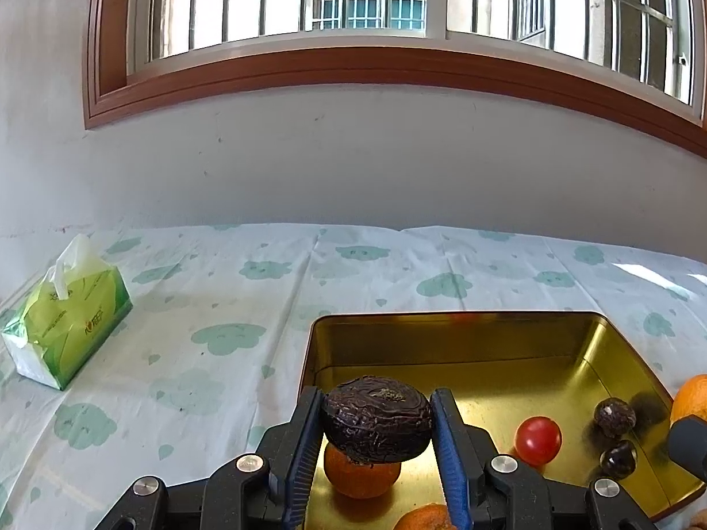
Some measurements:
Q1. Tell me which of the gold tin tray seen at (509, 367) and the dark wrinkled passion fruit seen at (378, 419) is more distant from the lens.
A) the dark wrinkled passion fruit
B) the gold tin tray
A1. B) the gold tin tray

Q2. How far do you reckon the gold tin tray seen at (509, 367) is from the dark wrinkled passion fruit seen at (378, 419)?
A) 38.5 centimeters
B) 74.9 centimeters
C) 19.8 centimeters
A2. C) 19.8 centimeters

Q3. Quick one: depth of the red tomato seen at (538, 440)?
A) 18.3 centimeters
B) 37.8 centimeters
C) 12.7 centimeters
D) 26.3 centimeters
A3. A) 18.3 centimeters

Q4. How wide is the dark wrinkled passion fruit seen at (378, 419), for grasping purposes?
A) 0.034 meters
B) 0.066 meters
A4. A) 0.034 meters

